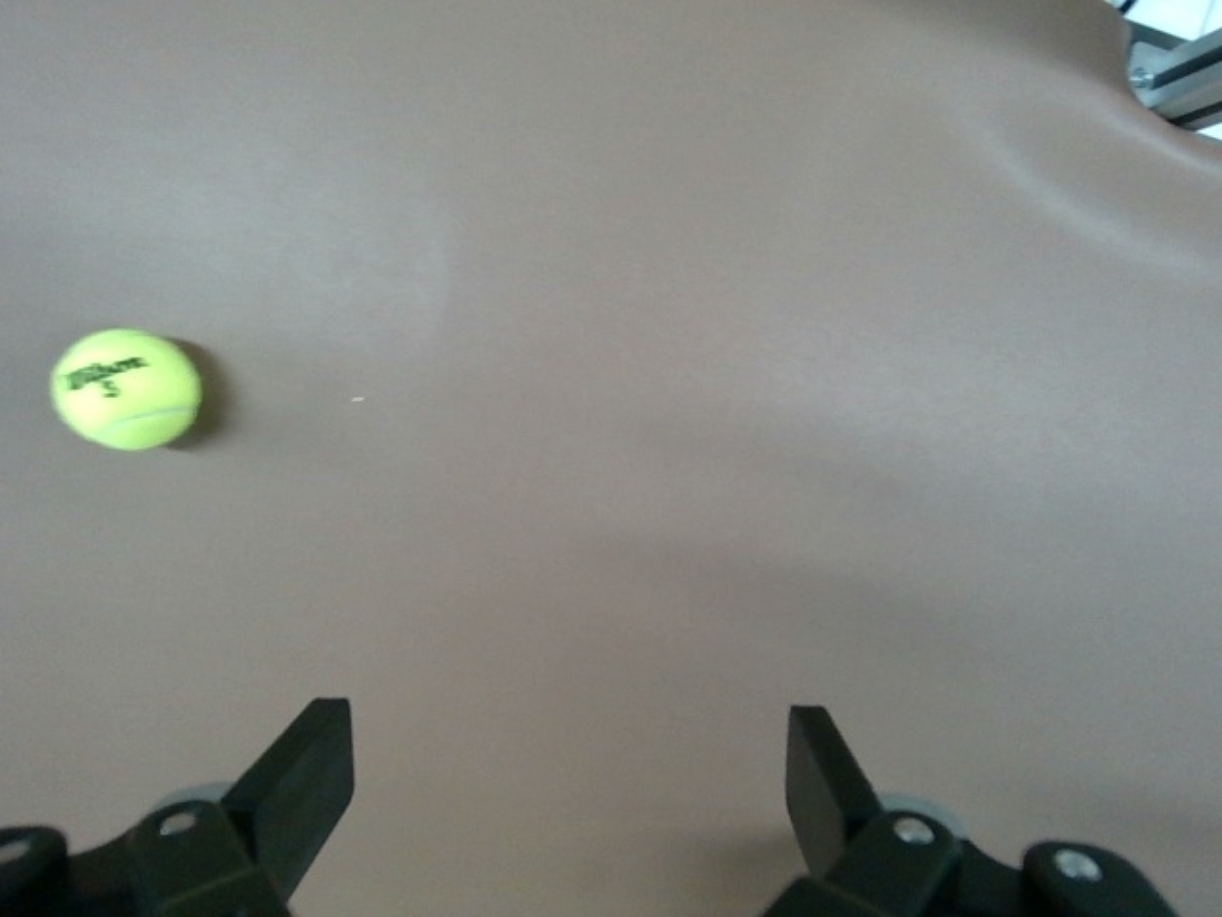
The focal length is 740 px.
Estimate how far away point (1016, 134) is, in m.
0.473
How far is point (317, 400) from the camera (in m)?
0.466
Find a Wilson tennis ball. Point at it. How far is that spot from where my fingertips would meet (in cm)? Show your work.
Where the fingertips would meet: at (570, 746), depth ≈ 16.4 cm
Wilson tennis ball: at (125, 386), depth ≈ 39.9 cm
Forward = object depth - fingertip depth = 39.9 - 16.4 = 23.5 cm
Right of the fingertips ≈ -25.7 cm
Down from the fingertips ≈ -10.6 cm
Straight-line distance = sqrt(forward^2 + right^2 + down^2) = sqrt(23.5^2 + (-25.7)^2 + (-10.6)^2) = 36.4 cm
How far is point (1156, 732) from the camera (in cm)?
55.0
